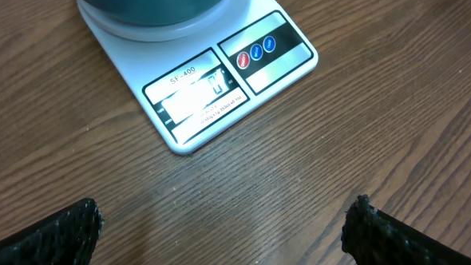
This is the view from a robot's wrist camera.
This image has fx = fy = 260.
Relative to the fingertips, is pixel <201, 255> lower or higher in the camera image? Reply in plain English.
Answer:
Pixel <201, 255> is lower in the camera image.
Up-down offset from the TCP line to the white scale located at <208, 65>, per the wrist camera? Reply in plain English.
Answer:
To line the gripper up with the white scale located at <208, 65> in its own frame, it must move 0.8 inches up.
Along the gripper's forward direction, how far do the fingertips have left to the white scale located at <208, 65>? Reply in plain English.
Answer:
Along the tool axis, the white scale located at <208, 65> sits beyond the tool tip by 5.5 inches.
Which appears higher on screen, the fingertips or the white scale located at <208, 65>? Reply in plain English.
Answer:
The white scale located at <208, 65> is higher in the image.
